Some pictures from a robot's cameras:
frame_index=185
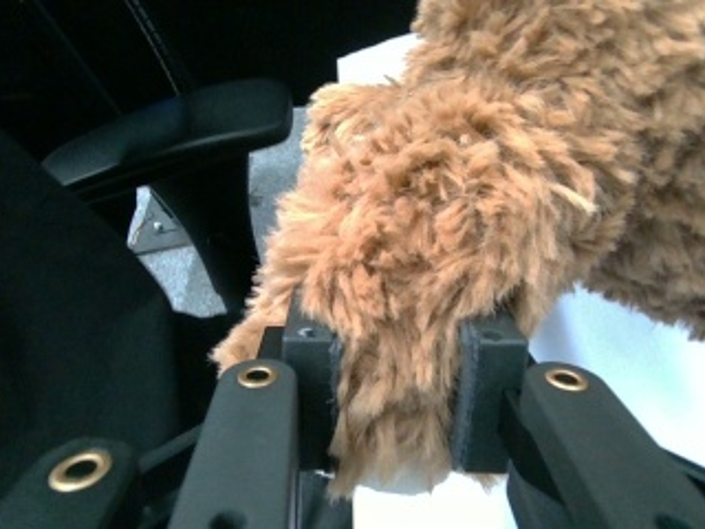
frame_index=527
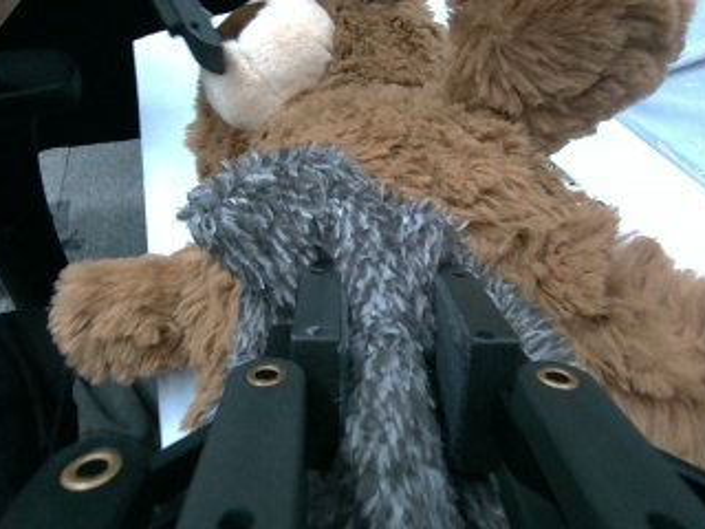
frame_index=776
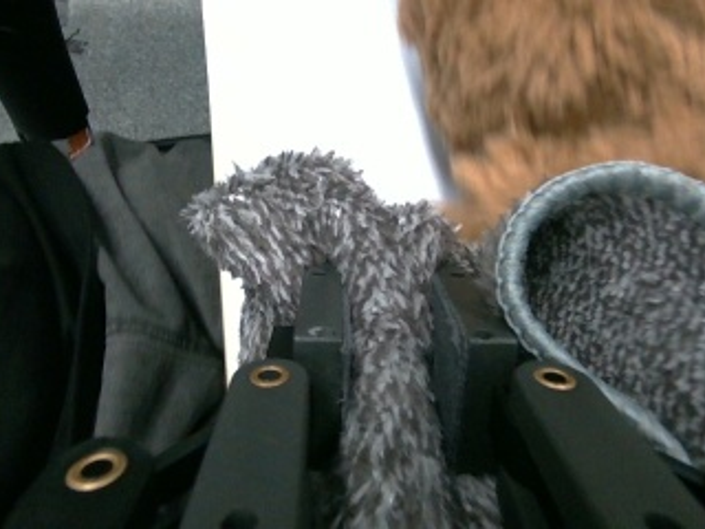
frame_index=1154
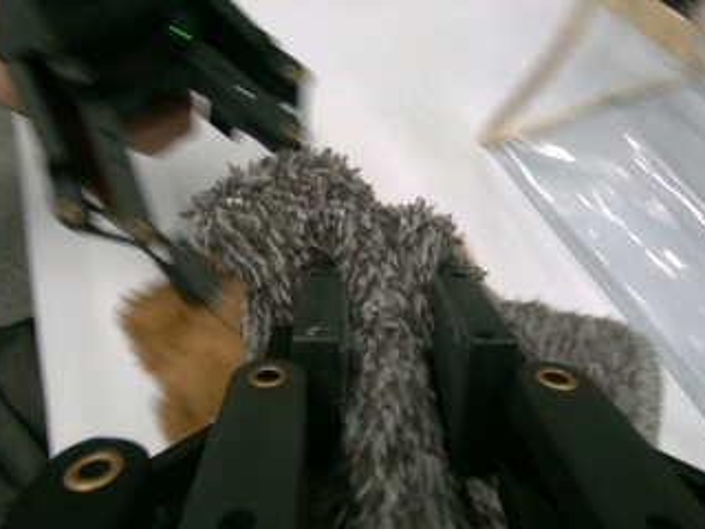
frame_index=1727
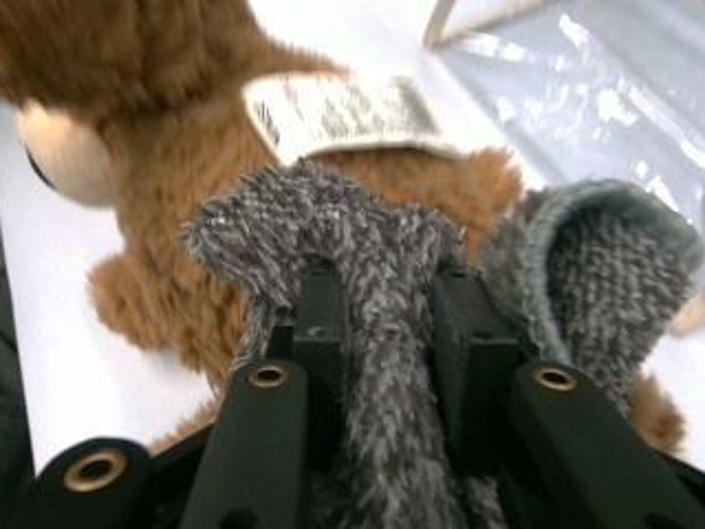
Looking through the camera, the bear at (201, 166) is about 0.16m away.
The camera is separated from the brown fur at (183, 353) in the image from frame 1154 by 0.15m.
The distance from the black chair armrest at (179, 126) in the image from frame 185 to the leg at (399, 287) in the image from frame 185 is 0.39m.
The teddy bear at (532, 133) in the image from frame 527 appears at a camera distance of 0.17m.
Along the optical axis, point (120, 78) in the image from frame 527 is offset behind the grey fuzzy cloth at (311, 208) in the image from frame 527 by 0.98m.
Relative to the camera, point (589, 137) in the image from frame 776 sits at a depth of 0.15m.
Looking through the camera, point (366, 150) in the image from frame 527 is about 0.16m away.
